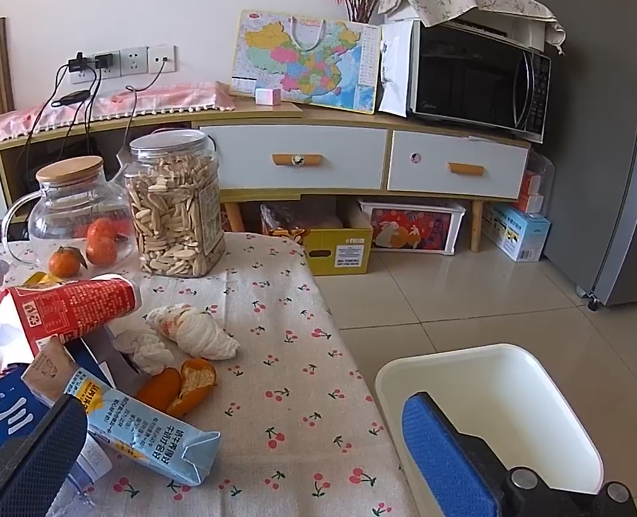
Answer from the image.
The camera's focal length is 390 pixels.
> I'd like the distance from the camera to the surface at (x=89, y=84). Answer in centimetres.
95.5 cm
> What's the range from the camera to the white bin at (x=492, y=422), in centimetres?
45.7 cm
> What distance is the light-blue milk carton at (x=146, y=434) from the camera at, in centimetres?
17.4 cm
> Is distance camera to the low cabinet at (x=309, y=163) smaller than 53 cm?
no
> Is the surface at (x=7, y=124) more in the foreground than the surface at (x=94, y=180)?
no
